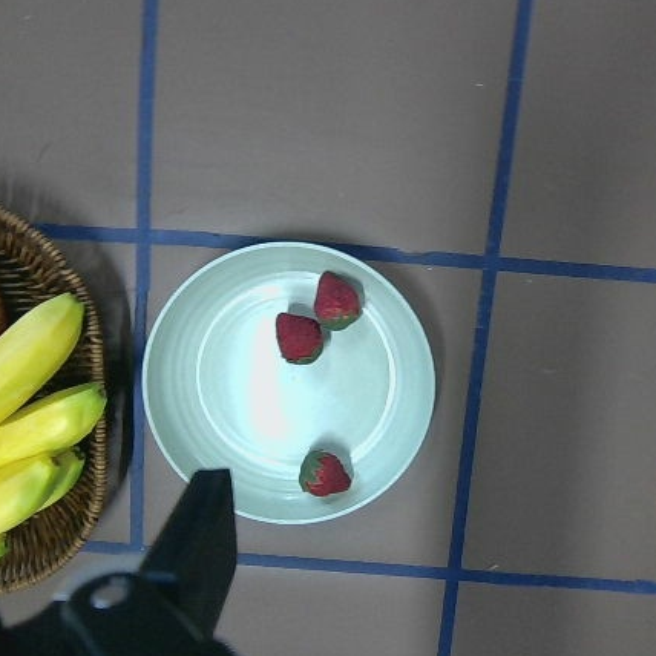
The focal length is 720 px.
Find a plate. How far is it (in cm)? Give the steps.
Pixel: (242, 410)
Edges: (167, 302), (412, 459)
Span in the image = sqrt((412 - 167)^2 + (459 - 302)^2) = 291 px
Physical span: about 19.5 cm
Depth = focal length * physical span / span in the image = 720 * 19.5 / 291 = 48.2 cm
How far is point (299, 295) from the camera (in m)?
0.49
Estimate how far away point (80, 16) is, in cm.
46.2
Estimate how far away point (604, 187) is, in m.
0.48
